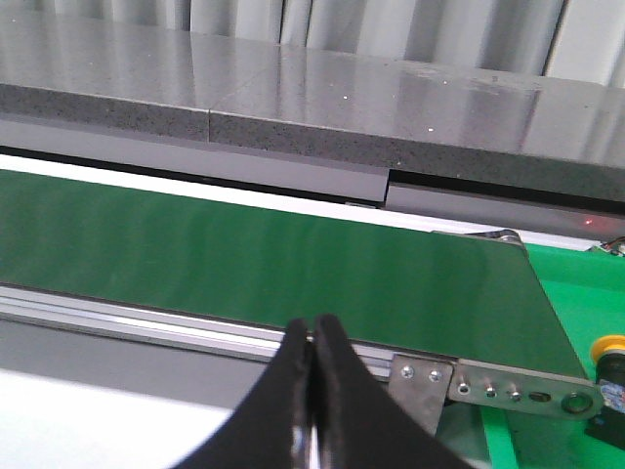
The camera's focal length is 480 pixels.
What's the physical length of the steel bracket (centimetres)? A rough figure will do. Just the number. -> 8
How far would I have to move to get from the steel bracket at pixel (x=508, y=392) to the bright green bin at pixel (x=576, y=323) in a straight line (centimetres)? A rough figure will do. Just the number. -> 20
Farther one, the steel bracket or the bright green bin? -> bright green bin
